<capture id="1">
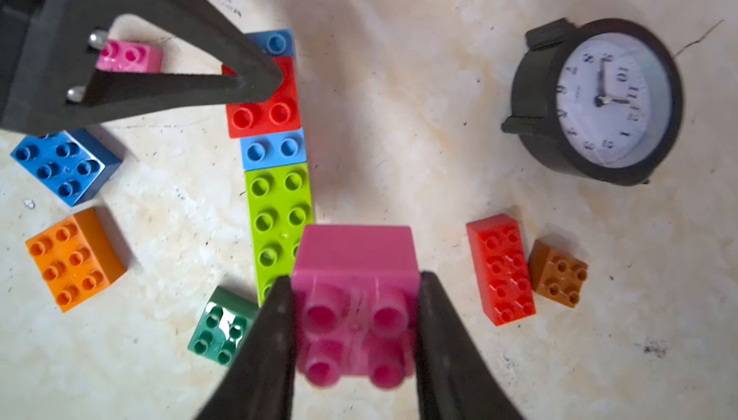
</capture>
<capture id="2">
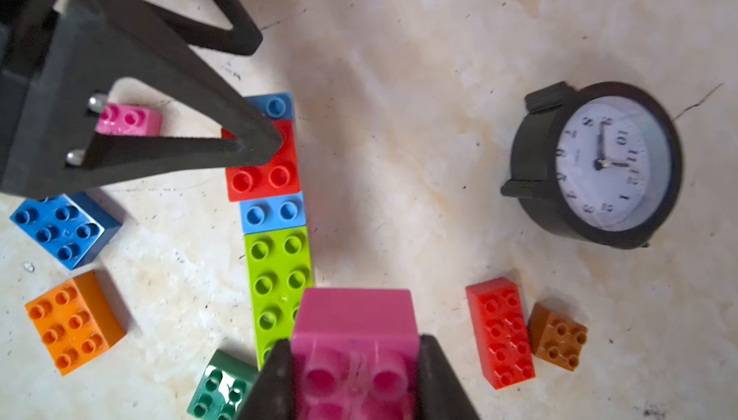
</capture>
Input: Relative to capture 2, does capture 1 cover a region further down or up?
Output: Down.
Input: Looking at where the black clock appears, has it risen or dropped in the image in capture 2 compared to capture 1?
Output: Dropped.
